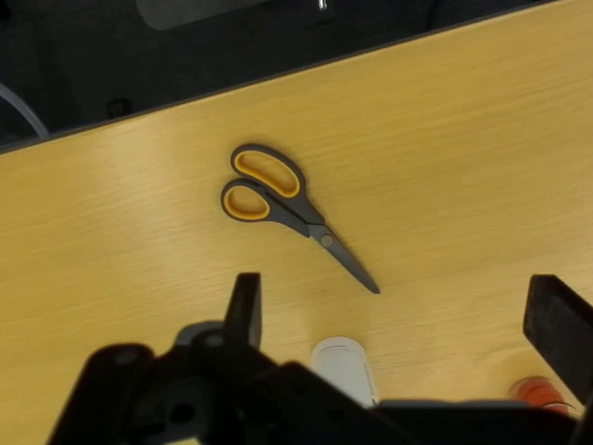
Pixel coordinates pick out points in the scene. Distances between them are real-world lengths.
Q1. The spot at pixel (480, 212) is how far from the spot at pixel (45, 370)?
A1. 50.7 cm

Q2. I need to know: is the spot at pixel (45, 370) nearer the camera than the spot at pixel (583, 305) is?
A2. No

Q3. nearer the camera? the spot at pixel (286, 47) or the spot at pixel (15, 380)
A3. The spot at pixel (15, 380)

